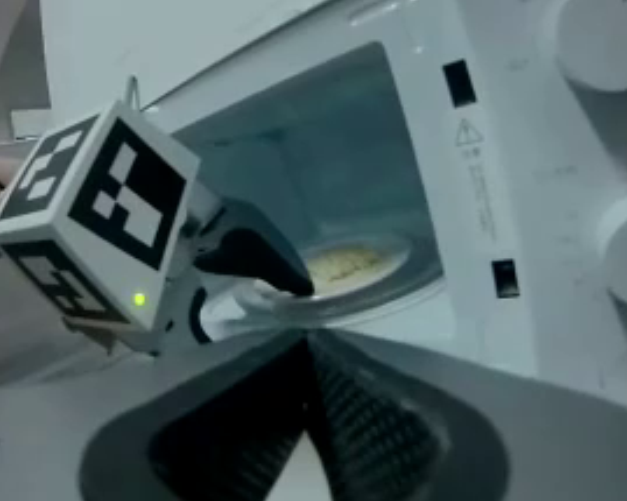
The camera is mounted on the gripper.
Could you estimate how far the knobs @ (614,40) is from the camera? Roughly is fine.
Answer: 76 mm.
How far from the camera would you say the spot at (532,126) is? Roughly is fine.
Answer: 116 mm.
The spot at (492,178) or the spot at (82,180): which one is farther away from the camera?
Answer: The spot at (492,178).
So how far is the spot at (38,87) from the knobs @ (614,40)? Roughly is fine.
Answer: 5383 mm.
Of the two, the spot at (471,43) and the spot at (38,87), which one is farther back?
Answer: The spot at (38,87).
